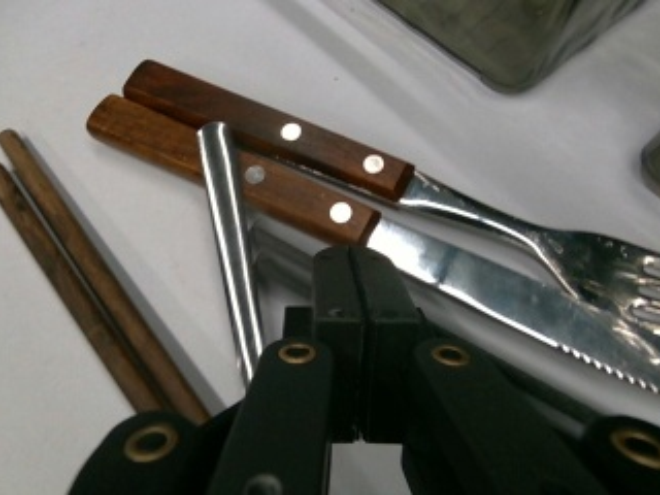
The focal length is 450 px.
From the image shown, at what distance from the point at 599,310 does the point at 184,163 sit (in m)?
0.117

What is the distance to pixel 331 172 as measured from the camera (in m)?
0.128

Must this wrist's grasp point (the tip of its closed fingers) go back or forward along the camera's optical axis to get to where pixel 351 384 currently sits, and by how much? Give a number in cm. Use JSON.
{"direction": "back", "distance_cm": 3.9}

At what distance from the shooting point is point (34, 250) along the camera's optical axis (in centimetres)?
12.6

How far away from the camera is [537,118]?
14.4 cm

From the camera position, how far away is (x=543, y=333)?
112mm

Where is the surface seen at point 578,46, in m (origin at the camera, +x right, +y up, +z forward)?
(0.079, 0.065, 0.148)

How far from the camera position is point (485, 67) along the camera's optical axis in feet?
0.476

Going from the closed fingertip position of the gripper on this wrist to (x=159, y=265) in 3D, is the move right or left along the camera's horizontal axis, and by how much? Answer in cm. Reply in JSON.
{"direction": "left", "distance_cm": 5.1}

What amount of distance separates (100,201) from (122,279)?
29mm

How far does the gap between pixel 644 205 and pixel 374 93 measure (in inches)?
3.36

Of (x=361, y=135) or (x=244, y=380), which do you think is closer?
(x=244, y=380)

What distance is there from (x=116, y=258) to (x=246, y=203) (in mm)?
42

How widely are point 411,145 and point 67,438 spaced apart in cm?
12.6

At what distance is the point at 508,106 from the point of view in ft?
0.479

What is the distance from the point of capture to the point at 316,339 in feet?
0.240

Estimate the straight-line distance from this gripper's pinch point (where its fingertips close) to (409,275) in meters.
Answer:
0.020

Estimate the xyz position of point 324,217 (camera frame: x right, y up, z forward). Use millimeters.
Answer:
(-2, 8, 121)

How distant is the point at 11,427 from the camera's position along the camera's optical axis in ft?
0.359

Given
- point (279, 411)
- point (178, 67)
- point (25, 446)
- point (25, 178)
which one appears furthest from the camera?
point (178, 67)

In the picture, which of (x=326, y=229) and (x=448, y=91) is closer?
(x=326, y=229)

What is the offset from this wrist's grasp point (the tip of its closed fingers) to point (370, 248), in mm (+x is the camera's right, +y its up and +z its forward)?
(9, 6, 7)

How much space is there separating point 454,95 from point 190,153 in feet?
0.283

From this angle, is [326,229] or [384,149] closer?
[326,229]

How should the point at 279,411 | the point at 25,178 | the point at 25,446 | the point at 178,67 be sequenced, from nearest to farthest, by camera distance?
1. the point at 279,411
2. the point at 25,446
3. the point at 25,178
4. the point at 178,67

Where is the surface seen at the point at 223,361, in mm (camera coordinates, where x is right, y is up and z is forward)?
(-28, -30, 115)

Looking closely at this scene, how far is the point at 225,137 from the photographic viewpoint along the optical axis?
0.129 metres
